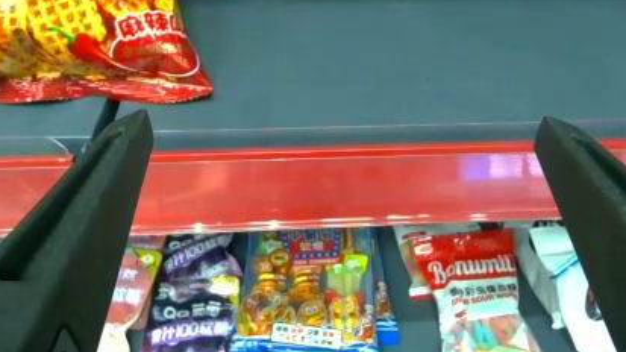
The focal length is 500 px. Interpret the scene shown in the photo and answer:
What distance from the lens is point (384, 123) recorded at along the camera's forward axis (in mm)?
250

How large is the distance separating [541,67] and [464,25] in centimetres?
5.7

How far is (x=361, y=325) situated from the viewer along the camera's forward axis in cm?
57.3

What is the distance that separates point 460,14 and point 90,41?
0.227 metres

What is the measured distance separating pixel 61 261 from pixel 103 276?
1.8cm

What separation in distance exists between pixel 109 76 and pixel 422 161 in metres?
0.162

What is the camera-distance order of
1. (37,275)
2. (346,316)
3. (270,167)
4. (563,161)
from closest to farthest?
1. (37,275)
2. (563,161)
3. (270,167)
4. (346,316)

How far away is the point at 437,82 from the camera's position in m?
0.273

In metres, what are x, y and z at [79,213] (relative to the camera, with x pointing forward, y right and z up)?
(0.091, -0.043, -0.007)

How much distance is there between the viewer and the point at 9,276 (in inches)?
3.08

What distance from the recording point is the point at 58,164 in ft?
0.772

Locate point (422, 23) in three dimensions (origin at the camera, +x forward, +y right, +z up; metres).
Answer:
(0.314, 0.071, 0.098)

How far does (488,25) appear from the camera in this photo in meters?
0.313

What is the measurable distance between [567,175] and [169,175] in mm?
172

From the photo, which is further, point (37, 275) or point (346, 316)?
point (346, 316)

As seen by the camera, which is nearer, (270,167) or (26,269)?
(26,269)

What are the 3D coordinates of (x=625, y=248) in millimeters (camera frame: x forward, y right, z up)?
(91, 57, -13)

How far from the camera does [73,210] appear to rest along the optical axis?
9.1 cm

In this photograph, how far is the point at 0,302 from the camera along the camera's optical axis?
0.072m

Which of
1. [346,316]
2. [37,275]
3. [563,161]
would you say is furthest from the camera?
[346,316]

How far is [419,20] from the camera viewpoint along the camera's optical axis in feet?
1.040

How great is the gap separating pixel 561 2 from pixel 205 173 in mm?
269

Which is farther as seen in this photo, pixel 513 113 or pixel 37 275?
pixel 513 113
